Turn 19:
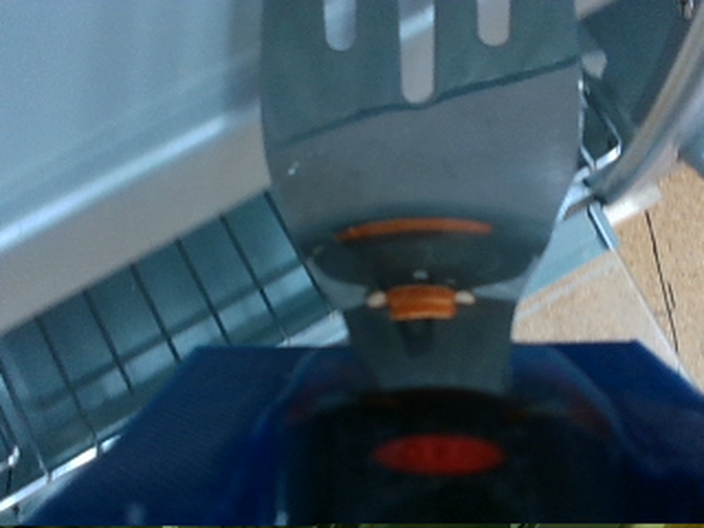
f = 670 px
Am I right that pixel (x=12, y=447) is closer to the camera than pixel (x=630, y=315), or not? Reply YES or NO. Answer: YES.
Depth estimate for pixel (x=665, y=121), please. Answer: 24.5 cm.
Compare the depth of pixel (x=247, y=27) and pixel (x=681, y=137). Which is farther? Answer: Pixel (x=681, y=137).
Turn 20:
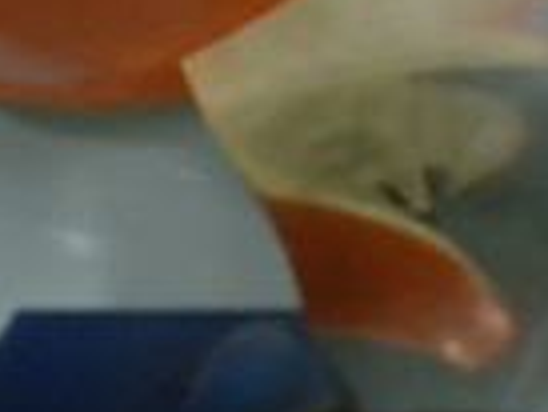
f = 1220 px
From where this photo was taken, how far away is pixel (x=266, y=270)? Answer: 13.6 cm.
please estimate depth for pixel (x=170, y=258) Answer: 13.7 cm.
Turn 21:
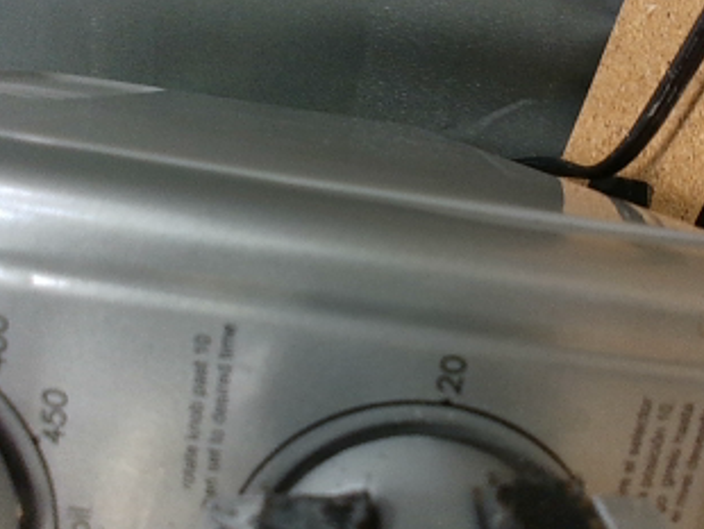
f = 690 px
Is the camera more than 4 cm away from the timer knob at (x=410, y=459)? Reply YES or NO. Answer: YES.
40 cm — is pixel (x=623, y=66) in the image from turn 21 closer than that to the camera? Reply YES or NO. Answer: YES.
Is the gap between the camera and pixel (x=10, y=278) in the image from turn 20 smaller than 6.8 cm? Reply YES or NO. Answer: NO.
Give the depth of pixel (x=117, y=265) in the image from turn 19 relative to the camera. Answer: 14.8 cm.
